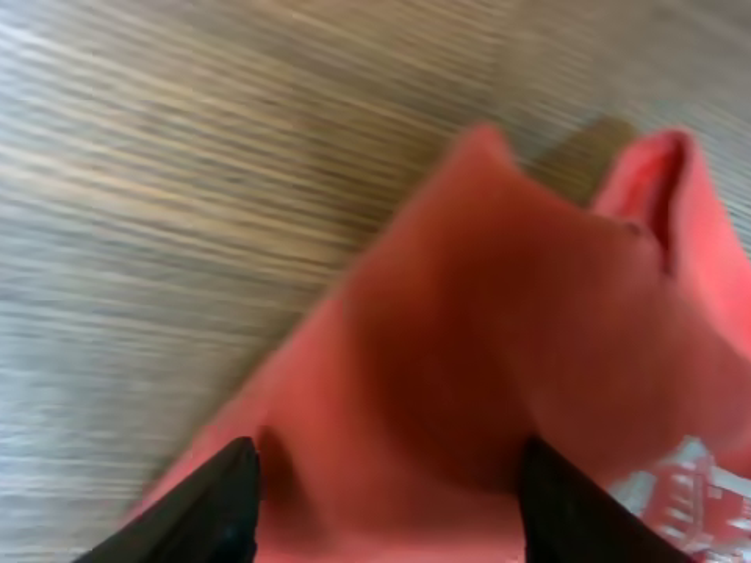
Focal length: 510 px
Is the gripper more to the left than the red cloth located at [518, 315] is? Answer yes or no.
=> Yes.
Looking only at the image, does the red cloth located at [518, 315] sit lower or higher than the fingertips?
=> Higher.
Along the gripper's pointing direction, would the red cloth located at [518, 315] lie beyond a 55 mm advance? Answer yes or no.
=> No.
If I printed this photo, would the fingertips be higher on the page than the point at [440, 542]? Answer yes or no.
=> Yes.
